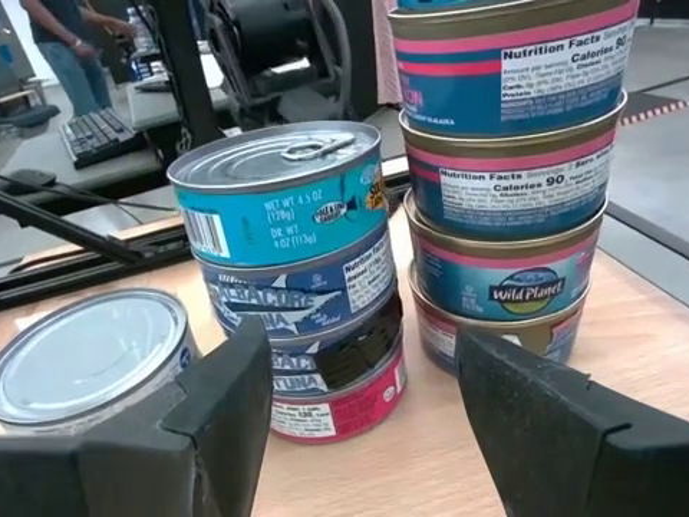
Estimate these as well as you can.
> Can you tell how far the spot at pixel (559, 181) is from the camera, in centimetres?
17.4 centimetres.
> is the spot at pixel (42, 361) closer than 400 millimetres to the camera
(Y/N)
Y.
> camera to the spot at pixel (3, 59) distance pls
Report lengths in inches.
164.5 inches.
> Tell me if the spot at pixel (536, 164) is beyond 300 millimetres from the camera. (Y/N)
N.
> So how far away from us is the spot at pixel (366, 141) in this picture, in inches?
7.4 inches.
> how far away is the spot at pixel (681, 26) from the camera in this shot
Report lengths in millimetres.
5237 millimetres.
